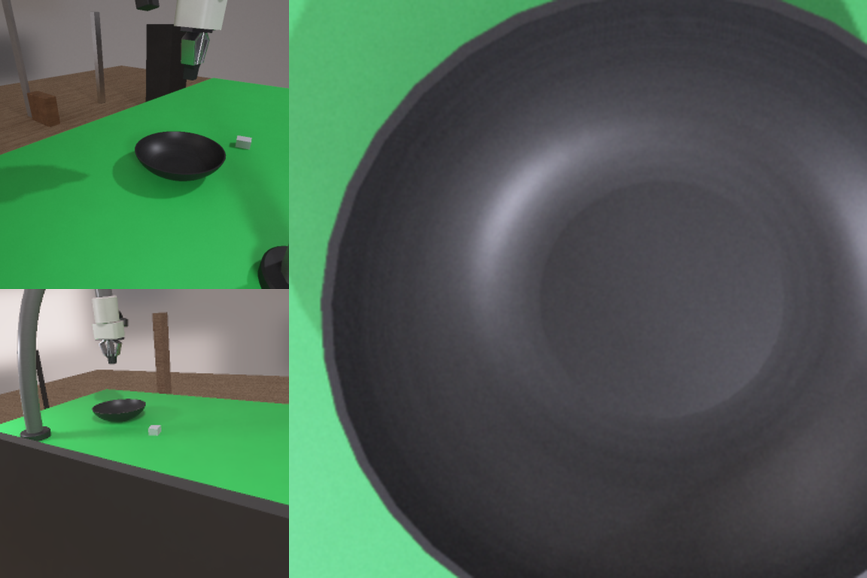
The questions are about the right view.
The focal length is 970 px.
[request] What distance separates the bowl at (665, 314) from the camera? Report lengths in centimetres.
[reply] ~29.6 cm
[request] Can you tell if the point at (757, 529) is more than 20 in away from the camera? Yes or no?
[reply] no
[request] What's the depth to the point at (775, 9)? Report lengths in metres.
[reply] ~0.234 m
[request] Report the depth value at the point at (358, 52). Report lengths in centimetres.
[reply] ~28.9 cm
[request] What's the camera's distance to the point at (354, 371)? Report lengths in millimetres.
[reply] ~271 mm
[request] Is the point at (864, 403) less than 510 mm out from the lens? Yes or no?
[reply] yes
